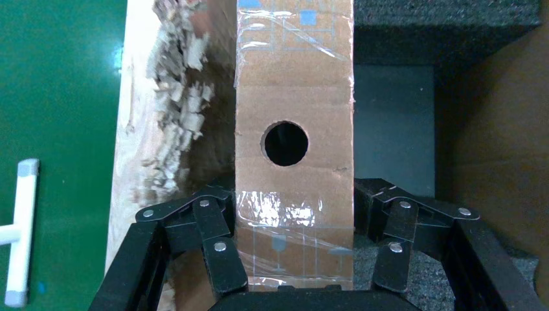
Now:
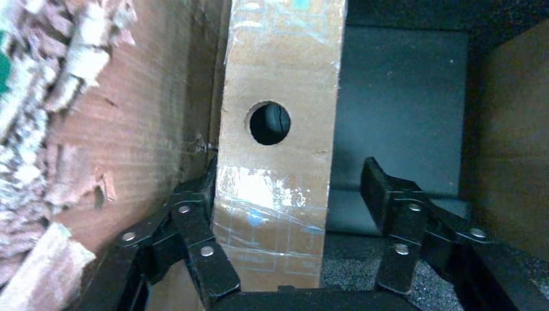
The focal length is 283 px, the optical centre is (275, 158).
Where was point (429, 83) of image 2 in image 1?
[405, 107]
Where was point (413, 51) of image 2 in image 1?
[390, 82]
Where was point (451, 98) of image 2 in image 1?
[423, 119]
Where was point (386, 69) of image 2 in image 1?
[370, 97]
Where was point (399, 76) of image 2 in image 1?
[380, 103]
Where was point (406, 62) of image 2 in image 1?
[385, 91]
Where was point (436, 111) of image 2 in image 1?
[412, 129]
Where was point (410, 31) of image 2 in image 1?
[387, 67]
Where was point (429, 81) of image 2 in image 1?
[405, 105]
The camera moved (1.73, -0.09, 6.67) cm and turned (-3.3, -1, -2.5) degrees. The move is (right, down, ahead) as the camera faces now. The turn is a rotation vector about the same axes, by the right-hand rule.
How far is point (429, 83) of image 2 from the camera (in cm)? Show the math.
Same point in image 1: (405, 107)
Lens distortion: small
With the camera's turn undone = (405, 107) rotated by (3.3, 1, 2.5) degrees = (415, 95)
Disparity in x = 415 − 429 = -14 px
Pixels from centre = 415 − 275 = 140 px
Depth = (focal length × move right − pixels from centre × move ahead) / disparity = (283 × 1.73 − 140 × 6.67) / (-14) = (489.59 − 933.8) / (-14) = -444.21 / (-14) = 31.7 cm
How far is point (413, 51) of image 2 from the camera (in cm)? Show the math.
Same point in image 1: (390, 82)
Lens distortion: small
With the camera's turn undone = (390, 82) rotated by (3.3, 1, 2.5) degrees = (401, 69)
Disparity in y = 69 − 51 = 18 px
Pixels from centre = 69 − 158 = -89 px
Depth = (focal length × move down − pixels from centre × move ahead) / disparity = (283 × (-0.09) − (-89) × 6.67) / 18 = (-25.47 − (-593.63)) / 18 = 568.16 / 18 = 31.6 cm
